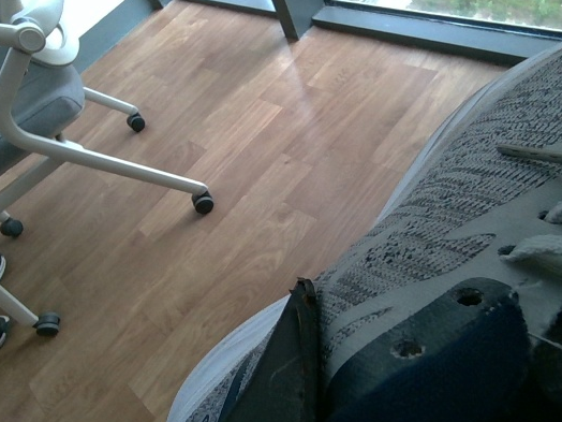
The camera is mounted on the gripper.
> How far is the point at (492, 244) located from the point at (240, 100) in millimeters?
1194 mm
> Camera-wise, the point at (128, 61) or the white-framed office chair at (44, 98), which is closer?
the white-framed office chair at (44, 98)
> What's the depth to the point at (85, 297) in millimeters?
964 mm
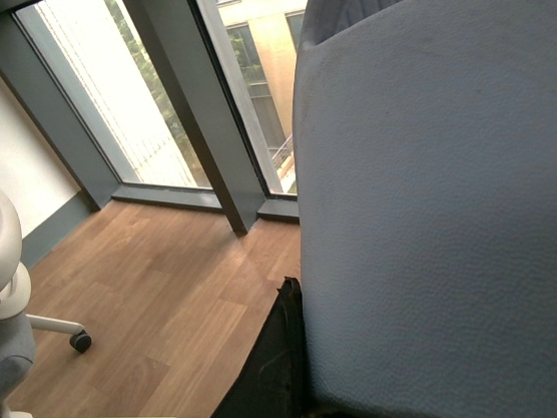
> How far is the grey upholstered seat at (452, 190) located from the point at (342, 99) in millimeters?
27 mm
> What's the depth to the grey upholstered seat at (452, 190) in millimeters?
64 mm
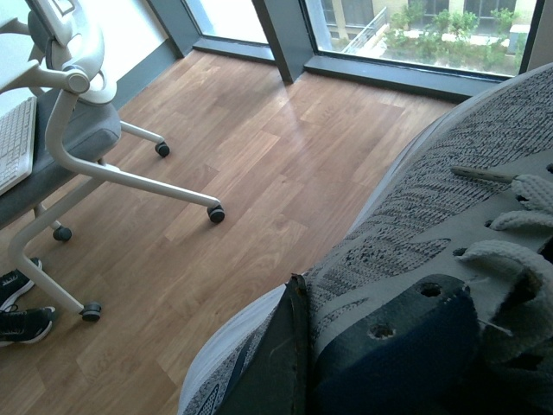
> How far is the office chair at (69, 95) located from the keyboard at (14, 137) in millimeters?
302 mm
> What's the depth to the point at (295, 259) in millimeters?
835 mm
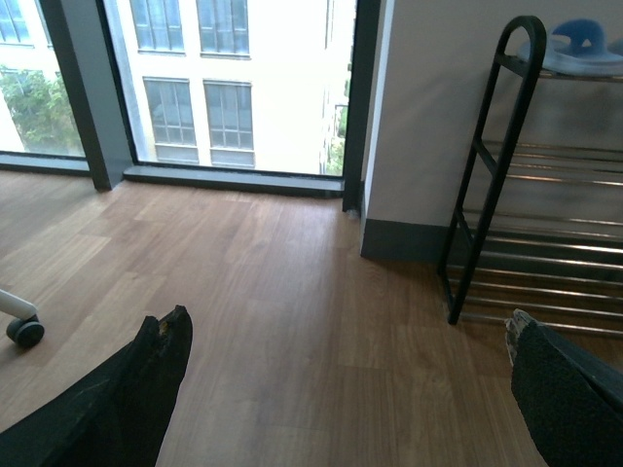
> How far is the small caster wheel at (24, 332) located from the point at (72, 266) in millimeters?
238 mm
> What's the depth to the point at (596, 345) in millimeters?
740 mm
